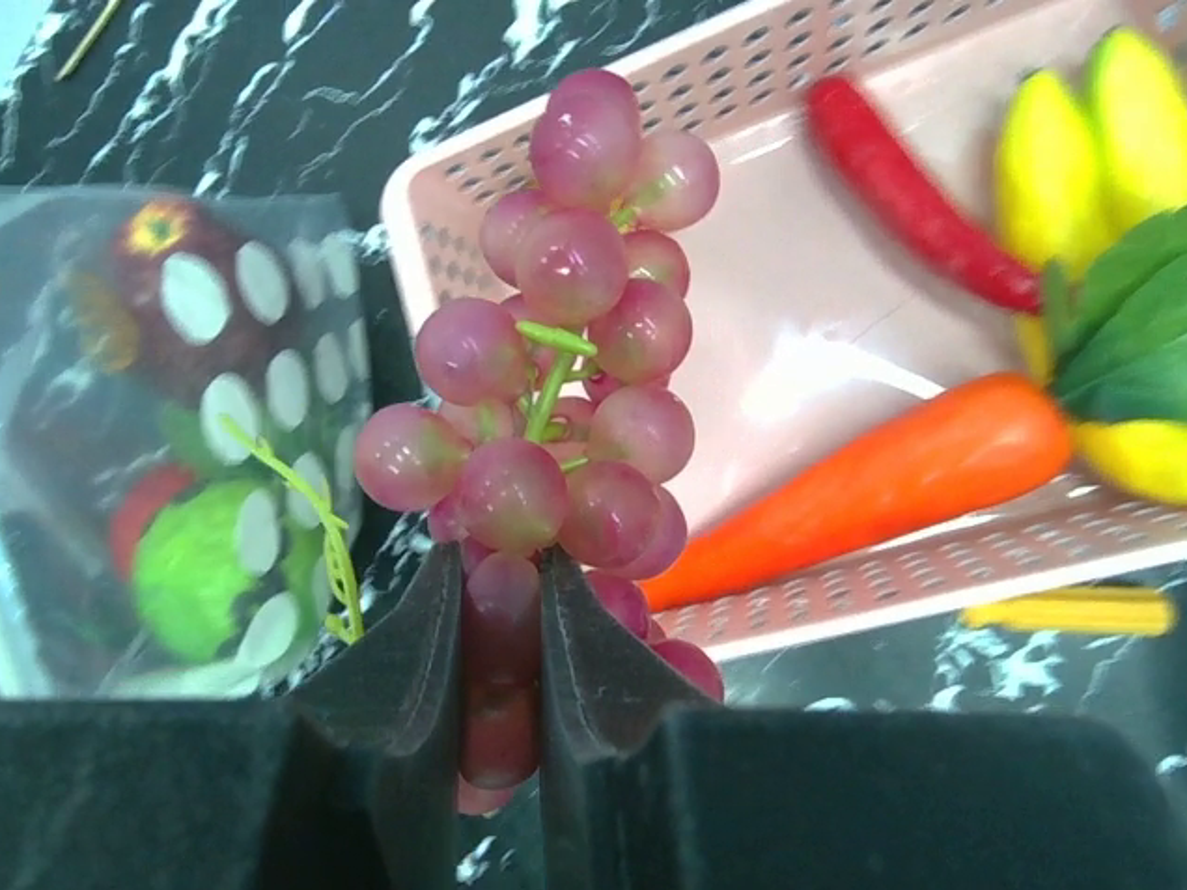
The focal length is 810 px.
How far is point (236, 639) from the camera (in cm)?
27.6
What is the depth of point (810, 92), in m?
0.324
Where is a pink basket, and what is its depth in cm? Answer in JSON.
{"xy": [835, 336], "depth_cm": 33.6}
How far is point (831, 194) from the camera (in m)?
0.335
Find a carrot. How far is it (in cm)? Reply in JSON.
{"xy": [971, 448], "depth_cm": 27.9}
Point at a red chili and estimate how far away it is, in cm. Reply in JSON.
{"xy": [878, 168], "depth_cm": 29.9}
